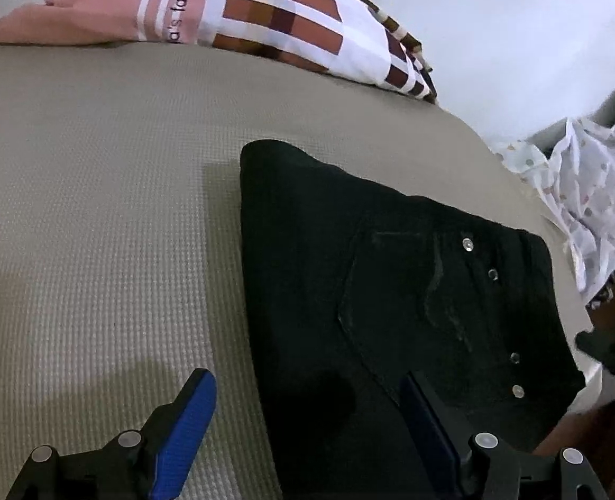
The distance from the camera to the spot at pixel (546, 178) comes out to seventy-eight centimetres.
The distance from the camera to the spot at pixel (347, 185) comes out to nineteen centimetres.
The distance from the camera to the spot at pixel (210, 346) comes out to fifteen centimetres.
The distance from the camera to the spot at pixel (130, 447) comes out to six centimetres.
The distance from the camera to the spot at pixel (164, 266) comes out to sixteen centimetres.
